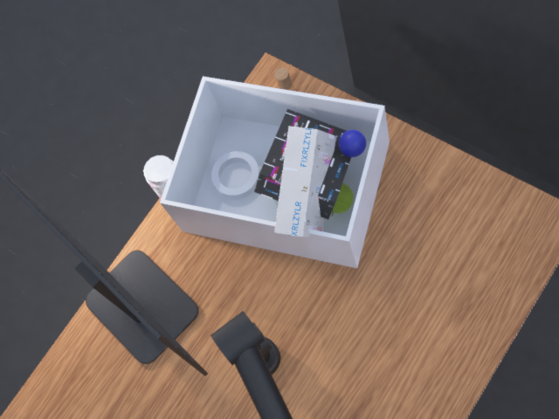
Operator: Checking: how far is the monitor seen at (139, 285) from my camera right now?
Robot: 192 centimeters.
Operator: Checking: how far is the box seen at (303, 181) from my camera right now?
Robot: 168 centimeters.
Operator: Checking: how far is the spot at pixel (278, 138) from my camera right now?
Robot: 182 centimeters.
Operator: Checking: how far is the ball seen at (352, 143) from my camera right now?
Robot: 179 centimeters.
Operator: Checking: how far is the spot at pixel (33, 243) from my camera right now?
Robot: 274 centimeters.
